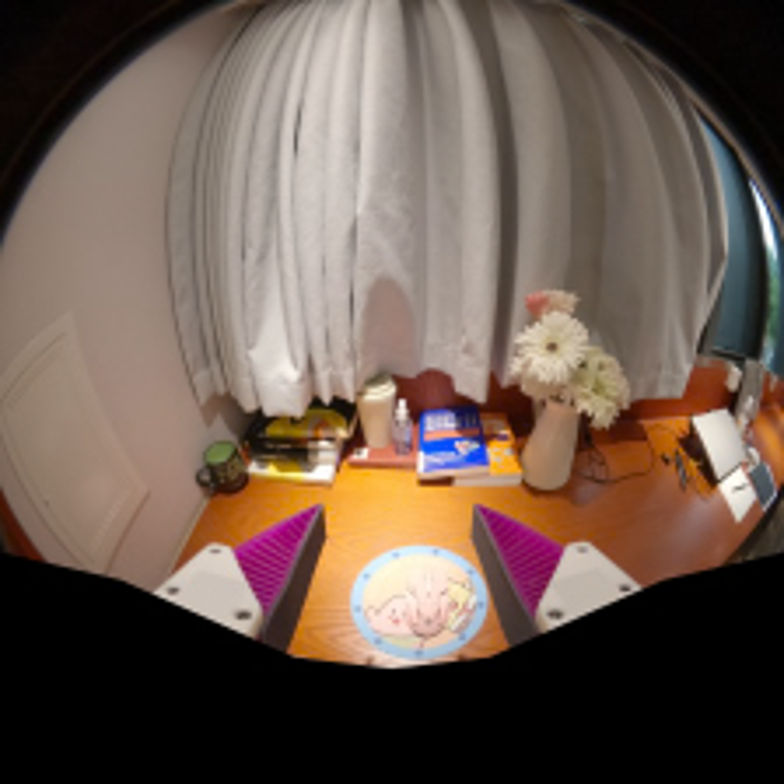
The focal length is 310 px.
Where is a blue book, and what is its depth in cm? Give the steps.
Location: (449, 439)
Edges: (421, 442), (484, 442)
Size in pixels = 484 − 421 = 63 px
Physical size ≈ 13.8 cm
Depth = focal length × physical size ÷ size in pixels = 310 × 13.8 ÷ 63 = 67.9 cm
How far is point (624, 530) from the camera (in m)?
0.436
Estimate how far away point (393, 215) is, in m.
0.437
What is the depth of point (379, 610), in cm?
38.9
